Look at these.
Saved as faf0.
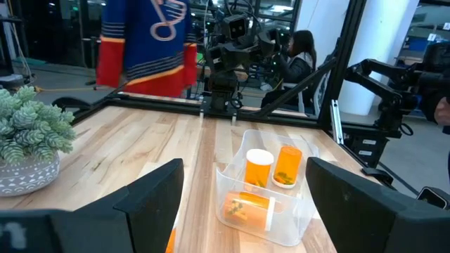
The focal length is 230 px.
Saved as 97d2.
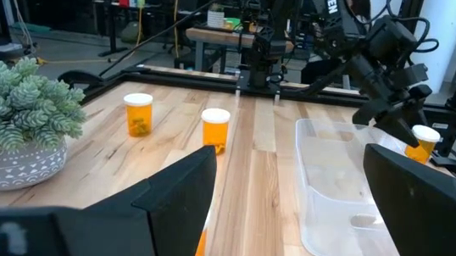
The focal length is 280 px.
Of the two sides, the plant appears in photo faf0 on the left.
